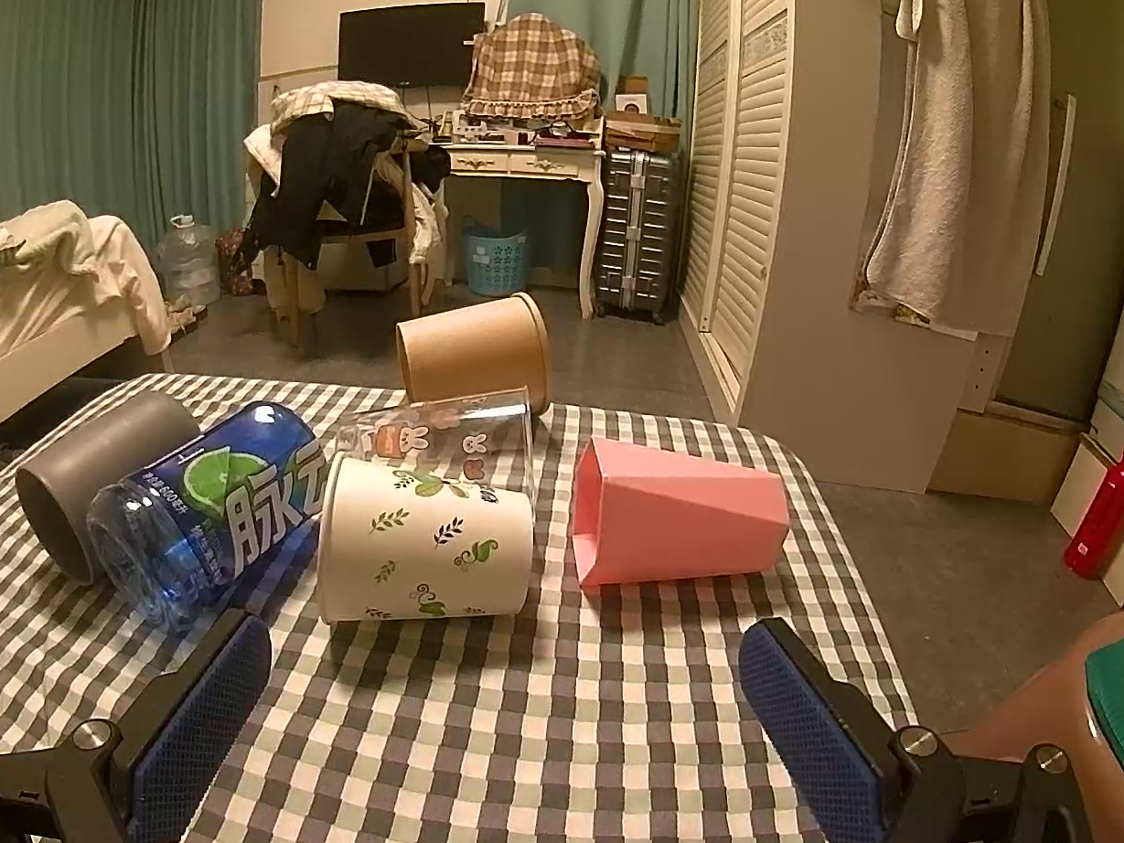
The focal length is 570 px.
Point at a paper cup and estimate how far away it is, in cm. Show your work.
Location: (408, 548)
Edge pixels: (320, 538), (532, 559)
Size in the image = sqrt((532 - 320)^2 + (559 - 538)^2) = 213 px
True size ≈ 8.1 cm
Depth = focal length * true size / size in the image = 570 * 8.1 / 213 = 21.7 cm
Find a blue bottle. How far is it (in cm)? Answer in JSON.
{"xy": [175, 535], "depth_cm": 19.3}
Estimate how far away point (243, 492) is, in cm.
22.2
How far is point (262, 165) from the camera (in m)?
1.500
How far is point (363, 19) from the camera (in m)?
2.098
